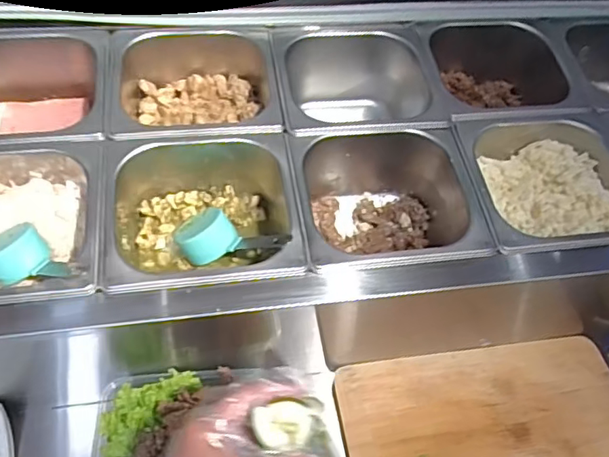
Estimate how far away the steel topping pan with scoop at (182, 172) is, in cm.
52.3
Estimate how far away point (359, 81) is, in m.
0.582
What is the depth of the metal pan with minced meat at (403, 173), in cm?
56.4
